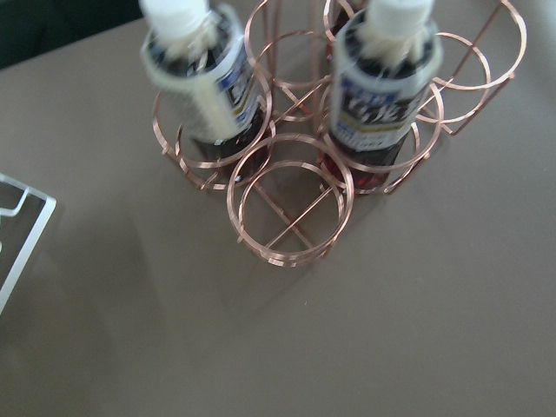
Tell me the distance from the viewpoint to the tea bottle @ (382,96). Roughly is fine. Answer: about 0.24m
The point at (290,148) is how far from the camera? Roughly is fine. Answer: about 0.40m
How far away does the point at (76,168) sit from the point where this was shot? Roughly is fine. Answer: about 0.39m
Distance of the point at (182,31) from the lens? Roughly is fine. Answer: about 0.23m
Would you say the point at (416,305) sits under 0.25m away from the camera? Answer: nope
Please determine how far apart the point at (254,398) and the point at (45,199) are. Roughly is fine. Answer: about 0.27m
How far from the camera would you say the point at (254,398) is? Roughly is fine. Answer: about 0.36m
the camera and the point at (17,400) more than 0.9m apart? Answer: nope
